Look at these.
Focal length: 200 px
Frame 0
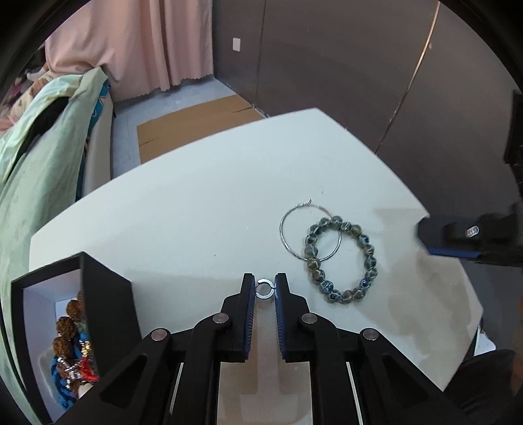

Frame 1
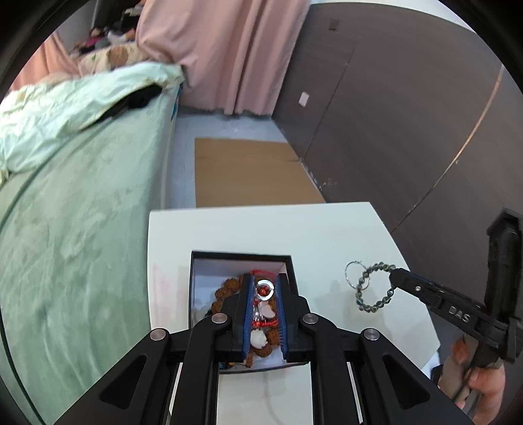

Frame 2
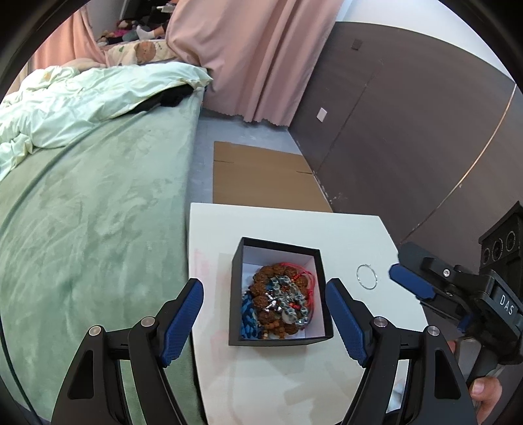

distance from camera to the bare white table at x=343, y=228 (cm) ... 39
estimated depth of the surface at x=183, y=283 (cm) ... 24
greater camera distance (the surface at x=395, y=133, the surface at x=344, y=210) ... surface at x=344, y=210
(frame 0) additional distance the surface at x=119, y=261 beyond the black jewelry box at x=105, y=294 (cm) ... 5
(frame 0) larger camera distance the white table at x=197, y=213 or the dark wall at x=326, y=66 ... dark wall
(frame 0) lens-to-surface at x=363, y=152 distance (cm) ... 21
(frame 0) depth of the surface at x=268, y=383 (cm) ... 10
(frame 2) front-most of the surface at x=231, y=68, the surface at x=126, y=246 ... surface at x=126, y=246
